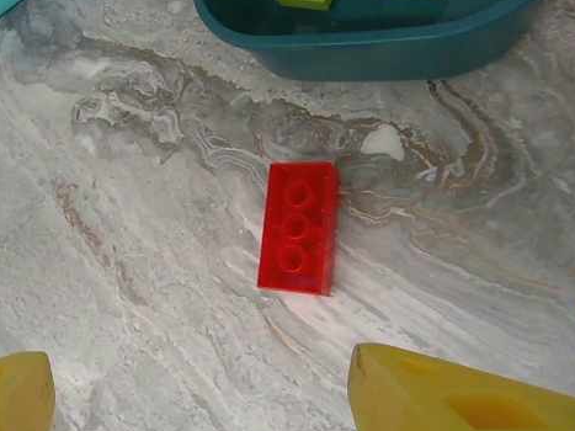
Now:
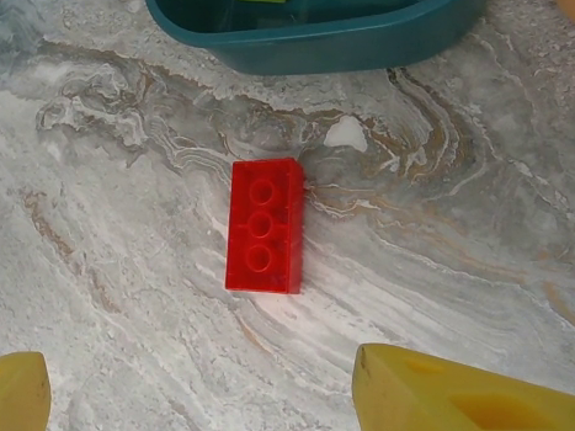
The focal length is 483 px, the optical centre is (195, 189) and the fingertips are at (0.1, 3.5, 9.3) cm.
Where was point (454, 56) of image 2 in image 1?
[497, 70]
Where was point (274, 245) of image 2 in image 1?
[307, 247]
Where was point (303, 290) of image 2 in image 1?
[333, 293]
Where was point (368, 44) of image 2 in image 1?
[411, 55]
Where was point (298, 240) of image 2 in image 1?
[331, 244]
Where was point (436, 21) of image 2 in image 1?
[484, 35]
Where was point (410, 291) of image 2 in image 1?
[441, 300]
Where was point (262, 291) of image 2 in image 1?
[294, 291]
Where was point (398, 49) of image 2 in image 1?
[440, 62]
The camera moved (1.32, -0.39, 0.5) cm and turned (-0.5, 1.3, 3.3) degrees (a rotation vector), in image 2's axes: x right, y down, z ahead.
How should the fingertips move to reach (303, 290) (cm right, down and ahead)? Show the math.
Same point in image 1: (333, 293)
Lens distortion: small
Without the rotation = (333, 293) rotated by (0.5, -1.3, -3.3) degrees = (327, 280)
Disparity in x = 327 - 303 = 24 px
Pixels from centre = 327 - 195 = 132 px
Depth = (focal length · move right - pixels from centre · move ahead) / disparity = (483 · 1.32 - 132 · 0.5) / 24 = (637.56 - 66) / 24 = 571.56 / 24 = 23.8 cm
Right of the camera = (x - centre x) · depth / focal length = (303 - 195) · 23.8 / 483 = 5.3 cm
Down from the camera = (y - centre y) · depth / focal length = (290 - 189) · 23.8 / 483 = 5.0 cm
Offset = (right, down, depth) - fingertips = (5.3, 5.0, 23.8) - (0.1, 3.5, 9.3) = (5.2, 1.5, 14.5) cm
Between the fingers? no
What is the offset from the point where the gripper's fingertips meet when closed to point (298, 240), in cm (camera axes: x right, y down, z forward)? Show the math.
Same point in image 1: (331, 244)
Lens distortion: small
Without the rotation = (331, 244) rotated by (0.5, -1.3, -3.3) degrees = (322, 232)
Disparity in x = 322 - 298 = 24 px
Pixels from centre = 322 - 195 = 127 px
Depth = (focal length · move right - pixels from centre · move ahead) / disparity = (483 · 1.32 - 127 · 0.5) / 24 = (637.56 - 63.5) / 24 = 574.06 / 24 = 23.9 cm
Right of the camera = (x - centre x) · depth / focal length = (298 - 195) · 23.9 / 483 = 5.1 cm
Down from the camera = (y - centre y) · depth / focal length = (240 - 189) · 23.9 / 483 = 2.5 cm
Offset = (right, down, depth) - fingertips = (5.1, 2.5, 23.9) - (0.1, 3.5, 9.3) = (5.0, -1.0, 14.6) cm
Between the fingers? no
